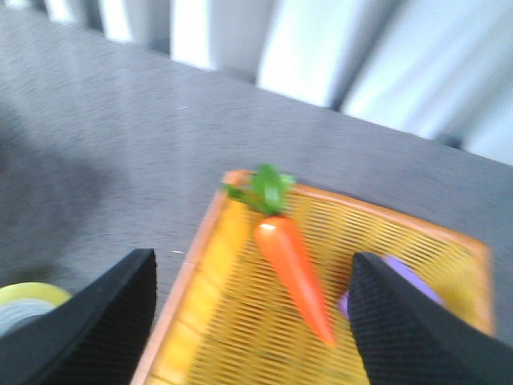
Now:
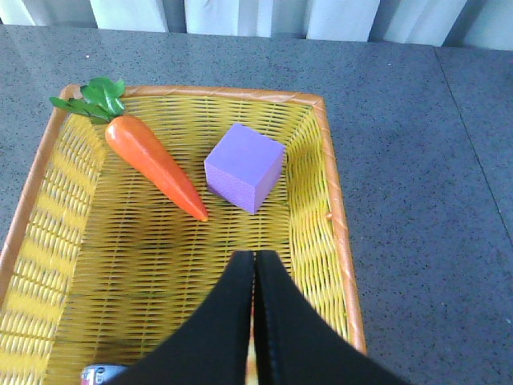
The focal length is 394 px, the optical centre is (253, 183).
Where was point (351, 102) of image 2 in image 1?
[497, 239]
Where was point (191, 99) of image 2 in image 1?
[348, 210]
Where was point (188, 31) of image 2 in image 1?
[338, 109]
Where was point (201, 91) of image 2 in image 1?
[362, 207]
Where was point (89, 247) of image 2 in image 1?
[212, 339]
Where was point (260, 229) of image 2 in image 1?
hidden
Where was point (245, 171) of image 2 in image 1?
hidden
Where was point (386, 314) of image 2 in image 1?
out of view
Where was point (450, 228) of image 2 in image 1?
out of view
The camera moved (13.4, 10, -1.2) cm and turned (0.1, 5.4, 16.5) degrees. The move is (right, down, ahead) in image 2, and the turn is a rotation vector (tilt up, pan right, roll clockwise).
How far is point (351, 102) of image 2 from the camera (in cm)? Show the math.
In image 1: (497, 239)
Lens distortion: small
With the camera's turn undone = (497, 239) rotated by (-0.1, -5.4, -16.5) degrees = (454, 174)
Shift in x = 454 - 351 = 103 px
Pixels from centre = 454 - 253 = 201 px
Depth = (focal length * move right - pixels from centre * move ahead) / shift = (394 * 13.4 - 201 * (-1.2)) / 103 = (5279.6 - (-241.2)) / 103 = 5520.8 / 103 = 53.6 cm
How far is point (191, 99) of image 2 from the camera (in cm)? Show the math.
In image 1: (348, 210)
Lens distortion: small
With the camera's turn undone = (348, 210) rotated by (-0.1, -5.4, -16.5) degrees = (314, 188)
Shift in x = 314 - 191 = 123 px
Pixels from centre = 314 - 253 = 61 px
Depth = (focal length * move right - pixels from centre * move ahead) / shift = (394 * 13.4 - 61 * (-1.2)) / 123 = (5279.6 - (-73.2)) / 123 = 5352.8 / 123 = 43.5 cm
